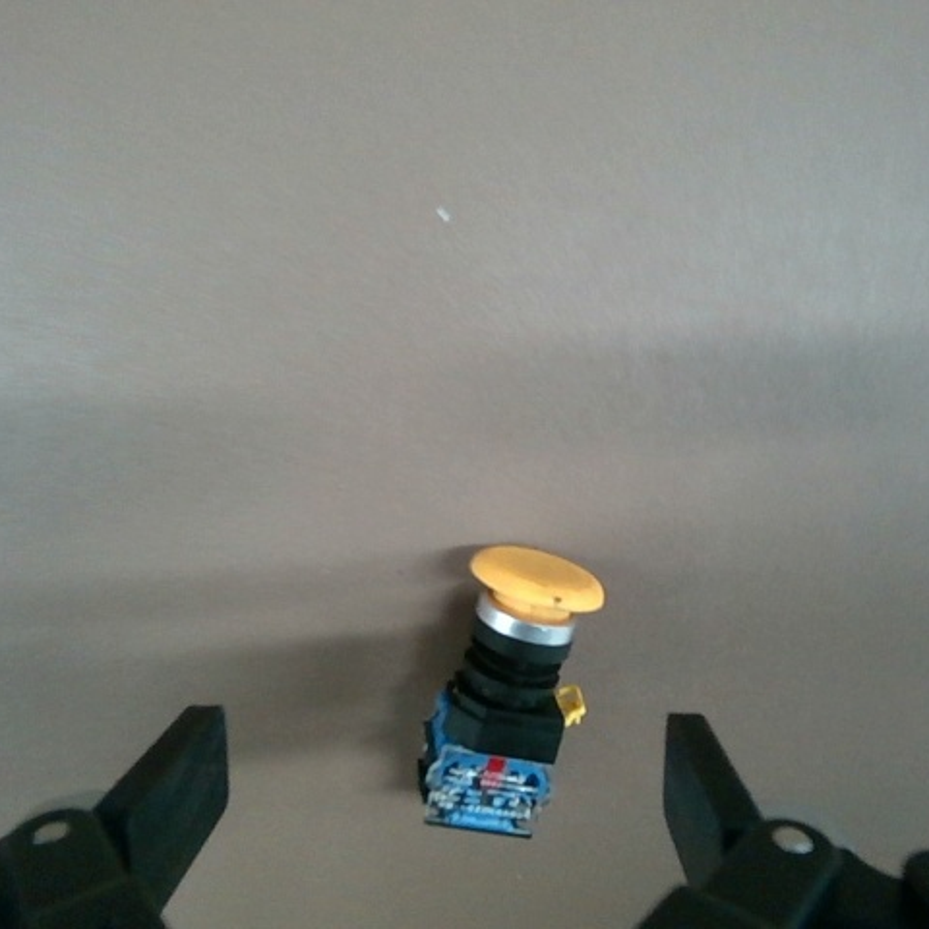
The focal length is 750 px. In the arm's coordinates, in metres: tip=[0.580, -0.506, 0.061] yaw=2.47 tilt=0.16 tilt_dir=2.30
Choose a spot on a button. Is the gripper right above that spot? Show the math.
Button: pixel (511, 691)
Spot straight below the gripper: (426, 650)
Gap right in the picture ≈ 0.023 m
Gap up in the picture ≈ -0.005 m
Picture right, in the arm's axes = (cos(yaw), sin(yaw)) = (cos(2.47), sin(2.47)) = (-0.783, 0.622)
Picture up, in the arm's axes = (-sin(yaw), cos(yaw)) = (-0.622, -0.783)
Move = gap right · picture right + gap up · picture up = 0.023 · (-0.783, 0.622) + (-0.005) · (-0.622, -0.783) = (-0.015, 0.018) m
Goal = tip + move = (0.580, -0.506) + (-0.015, 0.018) = (0.565, -0.488) m
Distance to move = √((-0.015)² + 0.018²) = 0.023 m
Lined up (within 0.02 m)? 0.023 ≥ 0.02, so no
